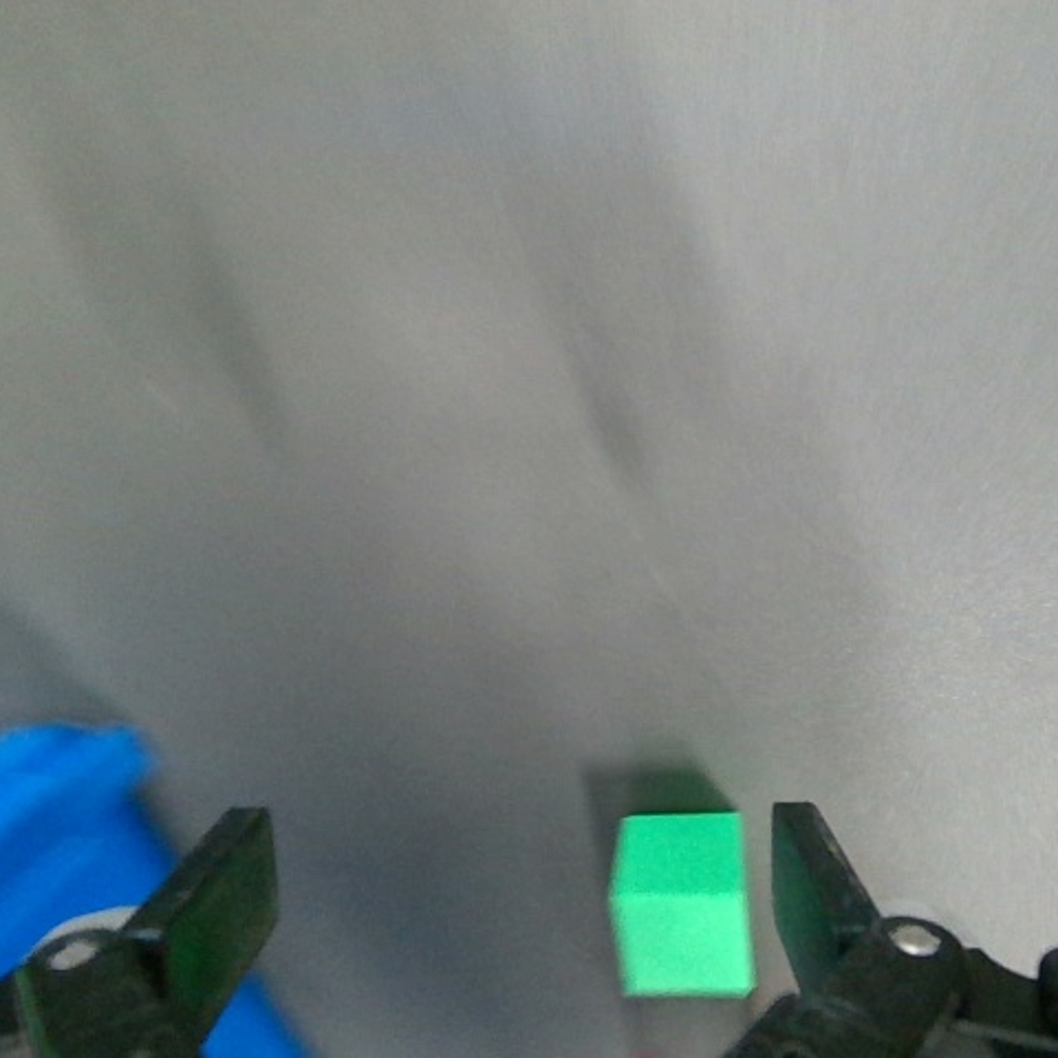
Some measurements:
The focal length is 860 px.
- width of the green cube at (677, 893): 0.036m.
- camera range to the green cube at (677, 893): 0.224m.
